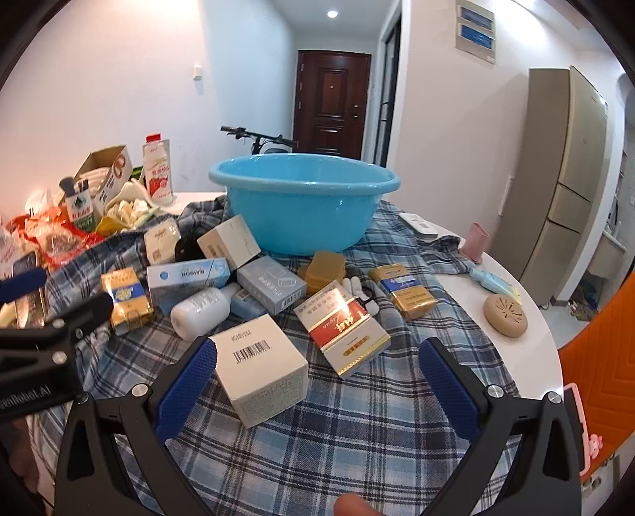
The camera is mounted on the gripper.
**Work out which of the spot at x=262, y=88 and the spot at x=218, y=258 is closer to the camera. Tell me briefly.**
It's the spot at x=218, y=258.

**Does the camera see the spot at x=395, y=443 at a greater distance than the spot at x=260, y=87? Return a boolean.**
false

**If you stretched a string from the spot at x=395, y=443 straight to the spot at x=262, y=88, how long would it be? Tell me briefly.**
Just about 2.821 meters.

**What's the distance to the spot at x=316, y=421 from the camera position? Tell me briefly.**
0.169 meters, roughly.

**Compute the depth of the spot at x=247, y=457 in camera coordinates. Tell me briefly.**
The depth is 0.134 meters.

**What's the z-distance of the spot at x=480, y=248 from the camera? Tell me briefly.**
That's 0.379 meters.

